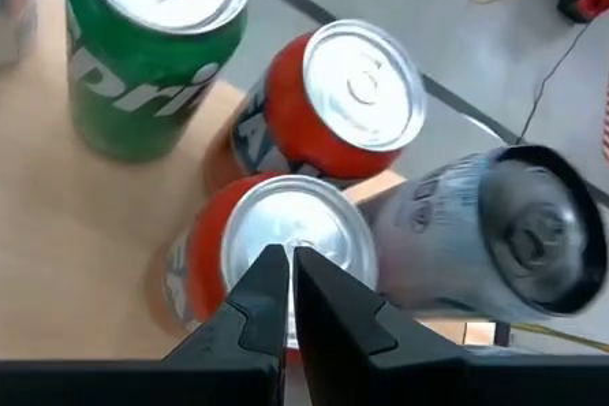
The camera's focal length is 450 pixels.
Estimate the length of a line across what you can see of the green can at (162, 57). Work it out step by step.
True size ~ 6.2 cm
Edges: (68, 57), (230, 57)
Size in the image = 230 - 68 = 162 px
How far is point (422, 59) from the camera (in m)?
1.803
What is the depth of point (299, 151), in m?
0.168
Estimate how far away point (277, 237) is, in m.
0.139
